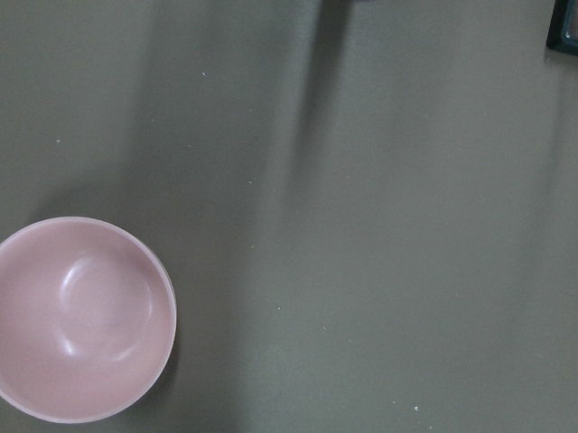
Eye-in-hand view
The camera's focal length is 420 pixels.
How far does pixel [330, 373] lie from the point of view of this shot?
328 mm
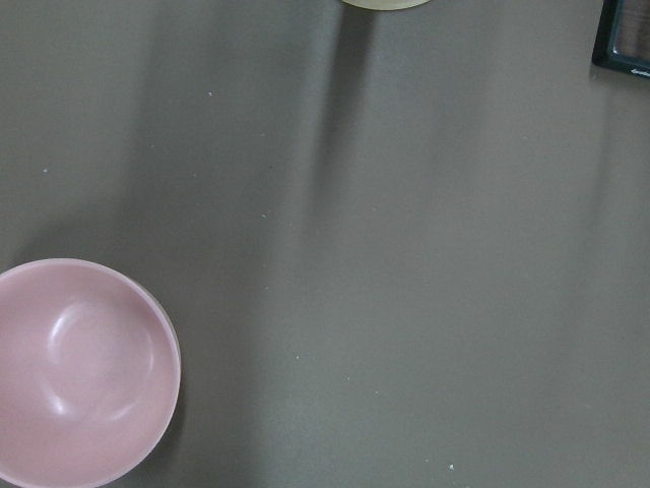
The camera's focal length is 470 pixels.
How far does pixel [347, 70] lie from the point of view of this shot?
328 mm
